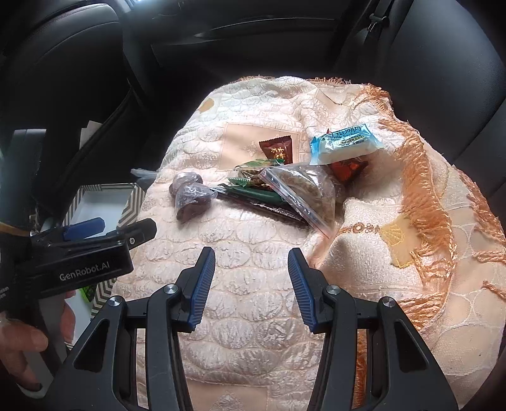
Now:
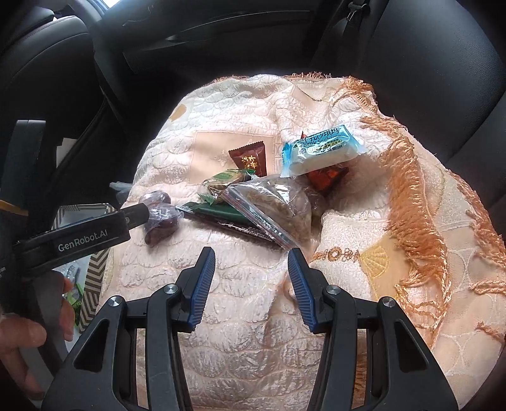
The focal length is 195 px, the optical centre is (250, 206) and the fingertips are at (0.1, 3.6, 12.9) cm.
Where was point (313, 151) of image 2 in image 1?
[339, 143]
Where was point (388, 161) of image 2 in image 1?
[402, 155]
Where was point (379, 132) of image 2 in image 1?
[395, 132]
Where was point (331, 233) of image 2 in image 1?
[354, 212]
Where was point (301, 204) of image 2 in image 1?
[328, 188]
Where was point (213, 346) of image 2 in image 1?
[241, 317]
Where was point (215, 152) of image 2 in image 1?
[245, 143]
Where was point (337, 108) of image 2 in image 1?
[358, 111]
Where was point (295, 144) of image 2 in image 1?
[323, 137]
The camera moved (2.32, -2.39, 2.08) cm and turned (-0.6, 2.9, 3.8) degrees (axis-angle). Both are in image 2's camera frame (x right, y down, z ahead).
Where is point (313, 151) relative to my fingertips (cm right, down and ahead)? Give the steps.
Match in image 1: (339, 143)
Lens distortion: too large to triangulate
Estimated depth ≈ 17.3 cm
Right of the camera ≈ 6.0 cm
Down from the camera ≈ -5.3 cm
Offset = (right, down, depth) - fingertips = (6.0, -5.3, 17.3) - (0.1, 3.6, 12.9) = (5.9, -8.9, 4.4) cm
Is that point where the fingertips would close? no
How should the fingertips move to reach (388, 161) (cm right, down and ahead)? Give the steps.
Match in image 1: (402, 155)
Lens distortion: too large to triangulate
Estimated depth ≈ 13.2 cm
Right of the camera ≈ 11.7 cm
Down from the camera ≈ -3.8 cm
Offset = (right, down, depth) - fingertips = (11.7, -3.8, 13.2) - (0.1, 3.6, 12.9) = (11.6, -7.4, 0.3) cm
Is that point where the fingertips would close? no
